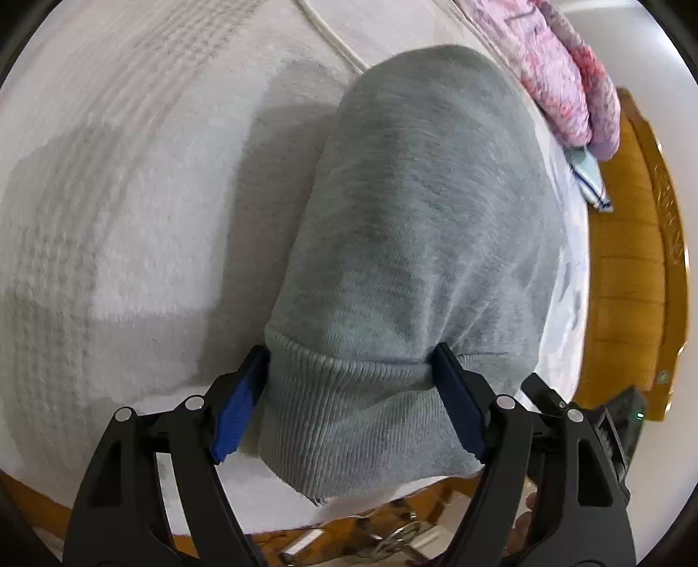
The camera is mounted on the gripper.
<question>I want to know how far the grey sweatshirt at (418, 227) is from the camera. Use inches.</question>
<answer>Estimated at 3.6in.</answer>
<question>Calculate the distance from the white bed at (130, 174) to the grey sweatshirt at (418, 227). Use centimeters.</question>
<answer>roughly 11.7cm</answer>
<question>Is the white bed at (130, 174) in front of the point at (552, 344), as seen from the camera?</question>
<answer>yes</answer>
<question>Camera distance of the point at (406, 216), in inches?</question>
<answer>The depth is 3.5in.</answer>
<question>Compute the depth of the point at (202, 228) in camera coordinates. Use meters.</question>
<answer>I'd say 0.096m.</answer>
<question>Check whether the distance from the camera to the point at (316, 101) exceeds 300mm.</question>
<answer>no</answer>
